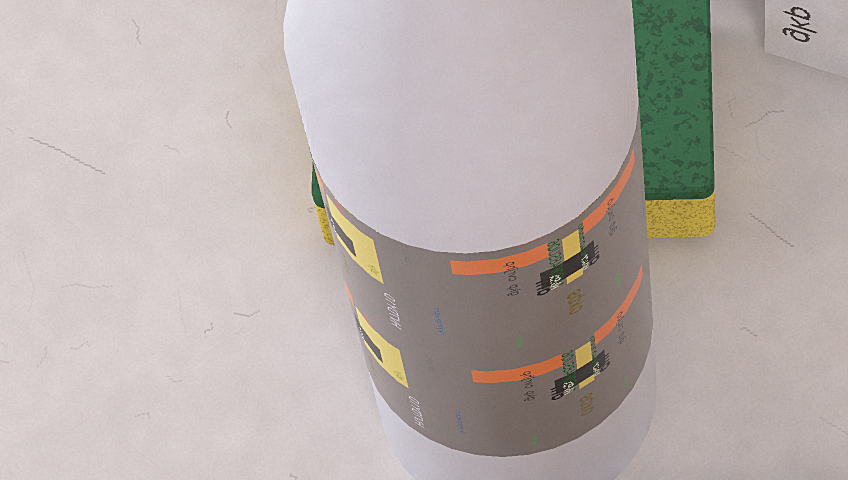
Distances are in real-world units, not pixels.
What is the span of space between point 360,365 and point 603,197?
0.168 meters

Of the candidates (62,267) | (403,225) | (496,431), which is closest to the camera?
(403,225)

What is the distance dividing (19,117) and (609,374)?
219 millimetres

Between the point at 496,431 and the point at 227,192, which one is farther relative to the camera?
the point at 227,192

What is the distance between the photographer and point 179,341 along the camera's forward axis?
0.807m

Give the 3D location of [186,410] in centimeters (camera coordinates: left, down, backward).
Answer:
(6.5, 4.7, -79.6)

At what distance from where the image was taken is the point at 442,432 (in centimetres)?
73.2

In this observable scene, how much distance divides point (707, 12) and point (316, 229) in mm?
126

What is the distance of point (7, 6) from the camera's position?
2.841 feet

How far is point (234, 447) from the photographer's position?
78.9 centimetres

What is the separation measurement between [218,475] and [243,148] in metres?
0.103

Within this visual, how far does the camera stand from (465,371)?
2.277 feet

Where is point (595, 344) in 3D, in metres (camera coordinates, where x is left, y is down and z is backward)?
(-0.041, 0.025, -0.700)

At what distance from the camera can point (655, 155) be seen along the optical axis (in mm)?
787

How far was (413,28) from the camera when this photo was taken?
58.7cm

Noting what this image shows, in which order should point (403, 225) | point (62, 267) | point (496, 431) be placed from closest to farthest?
point (403, 225), point (496, 431), point (62, 267)

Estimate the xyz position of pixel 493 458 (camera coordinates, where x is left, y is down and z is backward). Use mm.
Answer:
(-18, 56, -738)

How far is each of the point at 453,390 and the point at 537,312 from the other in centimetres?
4.5

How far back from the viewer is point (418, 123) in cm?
60.2

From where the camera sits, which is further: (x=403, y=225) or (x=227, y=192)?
(x=227, y=192)

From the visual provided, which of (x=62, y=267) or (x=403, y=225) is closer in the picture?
(x=403, y=225)

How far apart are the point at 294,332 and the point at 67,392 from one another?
0.065 m

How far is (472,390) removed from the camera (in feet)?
2.307
